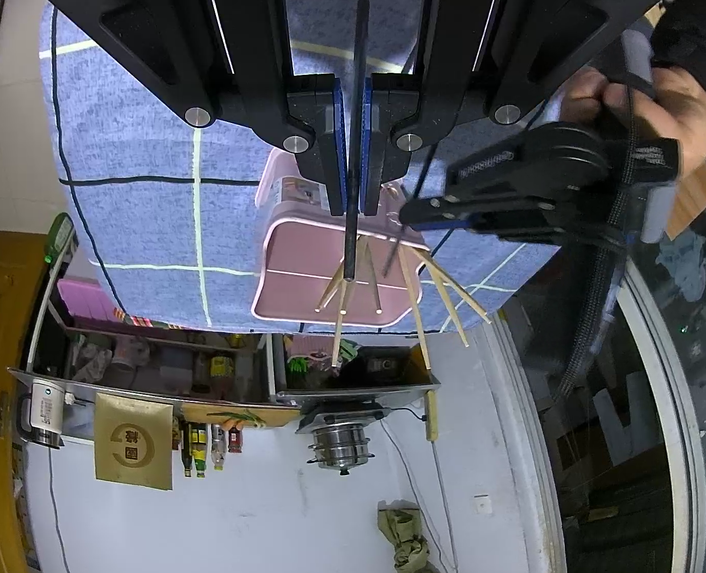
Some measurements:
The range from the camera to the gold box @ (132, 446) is 29.3 inches.
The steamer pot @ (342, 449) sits 47.5 inches from the camera.
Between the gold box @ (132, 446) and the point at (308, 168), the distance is 44.0 inches.
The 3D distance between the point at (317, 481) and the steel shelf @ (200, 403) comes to 31.5 inches.
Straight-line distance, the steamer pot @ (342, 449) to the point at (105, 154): 51.0 inches.
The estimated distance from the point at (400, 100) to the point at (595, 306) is 3.9 inches.
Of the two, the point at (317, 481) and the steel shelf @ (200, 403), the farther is the point at (317, 481).
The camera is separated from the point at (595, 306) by 3.7 inches.
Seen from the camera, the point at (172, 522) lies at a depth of 37.0 inches.
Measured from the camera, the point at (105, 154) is 8.8 inches away.
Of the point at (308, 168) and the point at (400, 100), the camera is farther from the point at (308, 168).
